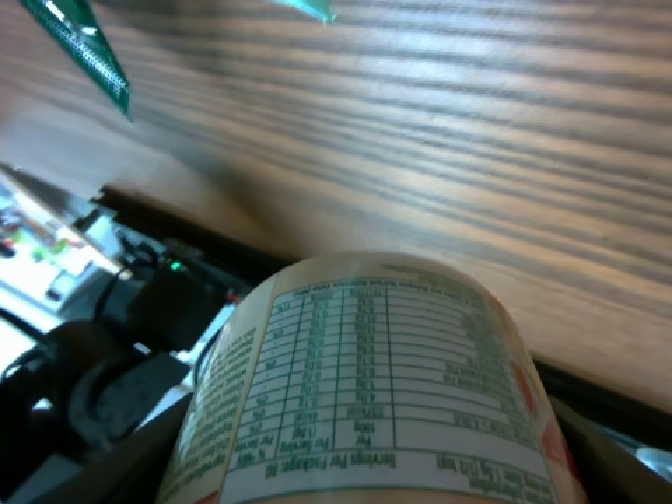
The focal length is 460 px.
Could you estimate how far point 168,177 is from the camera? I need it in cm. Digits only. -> 31.9
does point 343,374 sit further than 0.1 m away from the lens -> No.
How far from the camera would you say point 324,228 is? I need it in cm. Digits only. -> 24.6
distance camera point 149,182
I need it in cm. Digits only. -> 35.8
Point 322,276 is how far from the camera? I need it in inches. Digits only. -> 3.4
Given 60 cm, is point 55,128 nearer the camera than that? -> Yes.
